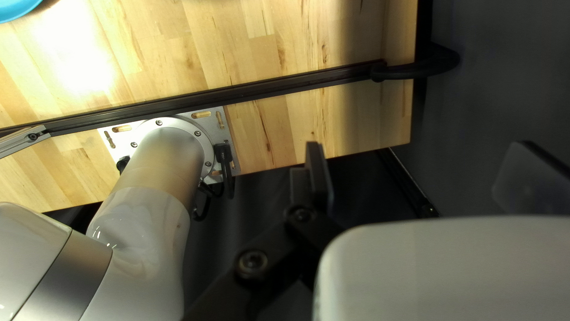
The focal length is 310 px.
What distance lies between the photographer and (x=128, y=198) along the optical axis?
325 mm

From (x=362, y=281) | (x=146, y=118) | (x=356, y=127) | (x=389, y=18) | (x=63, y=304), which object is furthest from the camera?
(x=356, y=127)

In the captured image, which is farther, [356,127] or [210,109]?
[356,127]

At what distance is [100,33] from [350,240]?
0.44 meters

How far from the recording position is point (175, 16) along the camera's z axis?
1.295 ft

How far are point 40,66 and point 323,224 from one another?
47.7cm

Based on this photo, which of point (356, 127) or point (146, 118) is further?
point (356, 127)

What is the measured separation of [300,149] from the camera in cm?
50.8

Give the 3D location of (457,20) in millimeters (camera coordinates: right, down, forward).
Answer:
(252, -199, 452)

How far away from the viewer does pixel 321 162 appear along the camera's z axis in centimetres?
12.5

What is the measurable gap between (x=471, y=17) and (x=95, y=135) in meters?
0.56

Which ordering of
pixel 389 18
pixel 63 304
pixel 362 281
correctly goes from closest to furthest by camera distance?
1. pixel 362 281
2. pixel 63 304
3. pixel 389 18

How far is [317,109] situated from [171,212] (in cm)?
25.9

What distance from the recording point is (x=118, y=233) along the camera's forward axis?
0.30 meters

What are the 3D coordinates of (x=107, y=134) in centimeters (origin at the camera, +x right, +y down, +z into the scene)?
(-25.8, -3.7, 46.6)

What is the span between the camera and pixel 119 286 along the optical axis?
24.0 centimetres

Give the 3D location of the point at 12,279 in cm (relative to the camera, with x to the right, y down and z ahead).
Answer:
(-17.5, 7.8, 20.4)

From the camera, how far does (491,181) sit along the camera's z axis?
17.93 inches

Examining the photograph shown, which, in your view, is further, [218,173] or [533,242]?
[218,173]

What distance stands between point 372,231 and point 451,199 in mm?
574

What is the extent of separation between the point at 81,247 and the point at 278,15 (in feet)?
1.09

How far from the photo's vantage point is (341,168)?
80.4cm

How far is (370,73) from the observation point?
16.83 inches
